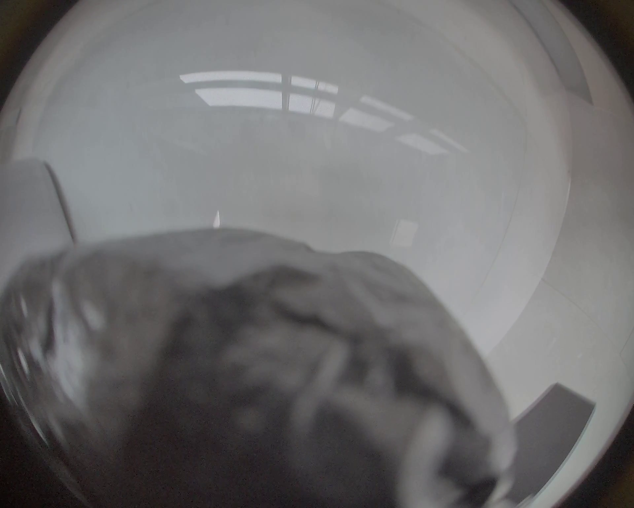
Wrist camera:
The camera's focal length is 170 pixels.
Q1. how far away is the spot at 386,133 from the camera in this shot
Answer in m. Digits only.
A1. 0.181

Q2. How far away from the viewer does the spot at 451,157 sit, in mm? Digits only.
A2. 164

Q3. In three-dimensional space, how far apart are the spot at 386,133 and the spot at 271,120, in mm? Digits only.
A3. 158

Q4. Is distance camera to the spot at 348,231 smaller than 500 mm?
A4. Yep

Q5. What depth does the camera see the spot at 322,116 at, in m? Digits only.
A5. 0.191

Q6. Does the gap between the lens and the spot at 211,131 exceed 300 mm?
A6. Nope

